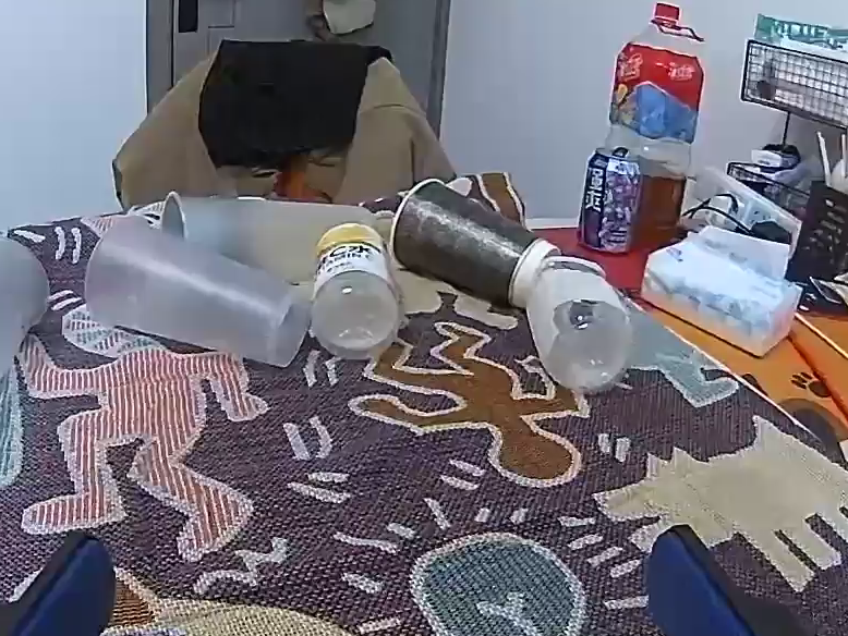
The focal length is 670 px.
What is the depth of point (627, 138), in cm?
74.0
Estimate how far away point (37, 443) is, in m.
0.37
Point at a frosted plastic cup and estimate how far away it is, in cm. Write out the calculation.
Pixel: (150, 281)
Opposite edges: (185, 342), (209, 249)
Apparent size = sqrt((209 - 185)^2 + (342 - 249)^2) = 96 px
Actual size: about 6.9 cm
Depth = focal length * actual size / apparent size = 670 * 6.9 / 96 = 48.2 cm
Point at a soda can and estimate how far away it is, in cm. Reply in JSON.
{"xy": [610, 178], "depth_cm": 69.3}
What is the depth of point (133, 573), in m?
0.29
